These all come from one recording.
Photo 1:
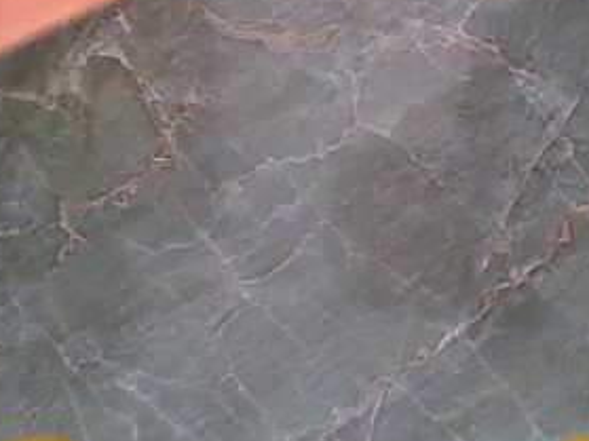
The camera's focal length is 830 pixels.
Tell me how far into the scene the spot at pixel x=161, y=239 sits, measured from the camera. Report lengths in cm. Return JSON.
{"estimate_cm": 17.3}
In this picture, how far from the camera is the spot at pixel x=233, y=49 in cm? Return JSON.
{"estimate_cm": 16.0}
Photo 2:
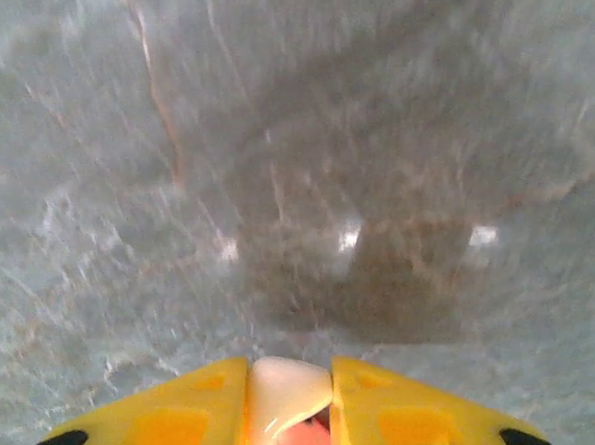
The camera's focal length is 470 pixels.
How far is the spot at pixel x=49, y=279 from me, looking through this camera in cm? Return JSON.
{"estimate_cm": 10.8}
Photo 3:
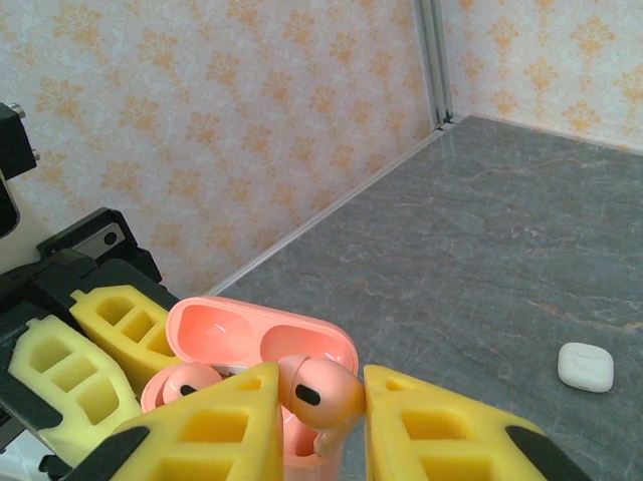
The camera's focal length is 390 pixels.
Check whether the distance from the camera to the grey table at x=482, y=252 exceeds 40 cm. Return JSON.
{"estimate": true}
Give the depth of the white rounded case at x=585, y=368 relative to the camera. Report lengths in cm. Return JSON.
{"estimate_cm": 37.3}
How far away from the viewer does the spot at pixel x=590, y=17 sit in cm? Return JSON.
{"estimate_cm": 53.9}
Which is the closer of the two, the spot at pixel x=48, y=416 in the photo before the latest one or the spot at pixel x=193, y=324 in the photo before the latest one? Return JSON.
{"estimate": "spot at pixel x=193, y=324 in the photo before the latest one"}
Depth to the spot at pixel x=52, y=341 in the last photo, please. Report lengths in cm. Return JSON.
{"estimate_cm": 12.6}
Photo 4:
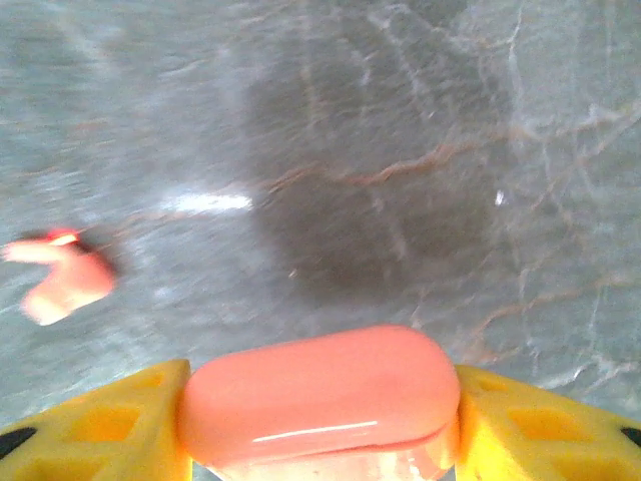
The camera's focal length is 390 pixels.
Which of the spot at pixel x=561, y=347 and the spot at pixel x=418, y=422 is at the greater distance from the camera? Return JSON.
{"estimate": "spot at pixel x=561, y=347"}
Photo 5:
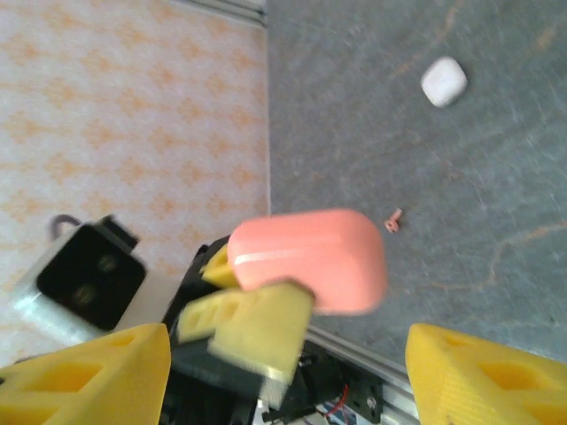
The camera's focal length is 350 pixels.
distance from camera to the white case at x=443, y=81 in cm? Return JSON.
{"estimate_cm": 38.2}
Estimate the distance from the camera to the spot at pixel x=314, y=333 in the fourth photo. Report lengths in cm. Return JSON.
{"estimate_cm": 12.9}
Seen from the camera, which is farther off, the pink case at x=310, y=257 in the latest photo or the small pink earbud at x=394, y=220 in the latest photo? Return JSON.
{"estimate": "small pink earbud"}
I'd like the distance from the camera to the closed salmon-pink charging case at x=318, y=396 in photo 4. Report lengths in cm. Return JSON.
{"estimate_cm": 7.1}
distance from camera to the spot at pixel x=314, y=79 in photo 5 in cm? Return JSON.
{"estimate_cm": 62.7}
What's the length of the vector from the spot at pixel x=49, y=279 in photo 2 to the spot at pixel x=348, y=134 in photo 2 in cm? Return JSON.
{"estimate_cm": 7.9}
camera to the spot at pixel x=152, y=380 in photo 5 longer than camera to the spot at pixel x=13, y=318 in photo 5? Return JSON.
{"estimate": false}
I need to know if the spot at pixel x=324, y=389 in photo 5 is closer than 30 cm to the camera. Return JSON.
{"estimate": false}
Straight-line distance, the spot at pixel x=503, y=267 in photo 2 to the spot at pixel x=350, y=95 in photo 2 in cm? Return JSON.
{"estimate_cm": 4.2}
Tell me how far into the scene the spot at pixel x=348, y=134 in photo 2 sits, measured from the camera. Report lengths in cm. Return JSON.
{"estimate_cm": 7.7}
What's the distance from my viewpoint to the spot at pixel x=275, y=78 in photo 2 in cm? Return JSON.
{"estimate_cm": 7.4}
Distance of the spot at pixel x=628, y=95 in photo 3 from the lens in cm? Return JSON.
{"estimate_cm": 55.5}
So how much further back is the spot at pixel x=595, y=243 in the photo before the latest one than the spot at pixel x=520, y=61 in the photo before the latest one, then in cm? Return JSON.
{"estimate_cm": 2.1}
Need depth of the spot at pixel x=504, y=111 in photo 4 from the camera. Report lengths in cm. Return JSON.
{"estimate_cm": 8.1}
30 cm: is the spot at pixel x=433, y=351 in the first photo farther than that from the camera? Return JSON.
{"estimate": false}
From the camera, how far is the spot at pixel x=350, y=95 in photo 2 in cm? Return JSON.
{"estimate_cm": 7.3}
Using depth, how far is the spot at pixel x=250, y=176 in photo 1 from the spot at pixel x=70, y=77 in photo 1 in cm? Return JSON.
{"estimate_cm": 4.4}
